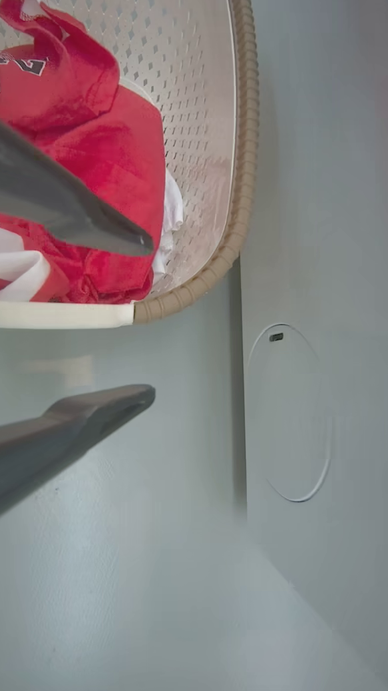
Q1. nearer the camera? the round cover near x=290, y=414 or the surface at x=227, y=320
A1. the round cover near x=290, y=414

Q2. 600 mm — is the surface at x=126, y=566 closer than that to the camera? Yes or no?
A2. yes

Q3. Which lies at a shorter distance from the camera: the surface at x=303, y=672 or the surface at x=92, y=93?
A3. the surface at x=92, y=93

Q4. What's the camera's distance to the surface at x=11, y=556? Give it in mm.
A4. 231 mm

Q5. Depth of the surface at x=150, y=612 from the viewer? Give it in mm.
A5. 258 mm

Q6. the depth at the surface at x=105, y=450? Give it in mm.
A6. 263 mm

